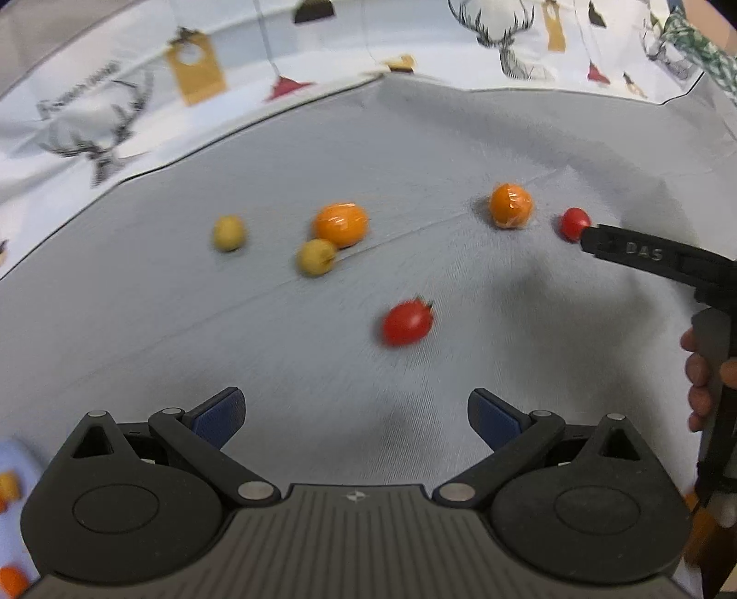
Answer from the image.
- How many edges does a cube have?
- Twelve edges
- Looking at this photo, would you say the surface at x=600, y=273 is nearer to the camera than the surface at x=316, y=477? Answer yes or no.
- no
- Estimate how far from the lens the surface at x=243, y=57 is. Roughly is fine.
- 335 mm
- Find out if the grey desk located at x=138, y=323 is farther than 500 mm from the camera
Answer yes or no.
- no
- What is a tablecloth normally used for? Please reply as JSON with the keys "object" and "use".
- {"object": "tablecloth", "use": "covering a table to protect or decorate it"}
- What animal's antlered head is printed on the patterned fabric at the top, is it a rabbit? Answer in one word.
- Deer
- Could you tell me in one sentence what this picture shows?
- A black gripper is poised over a grey surface scattered with small red, orange and yellowish tomato-like items, with a deer-patterned cloth behind them and a hand holding a black device at the right.
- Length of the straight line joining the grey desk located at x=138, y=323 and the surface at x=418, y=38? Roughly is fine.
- 499 mm
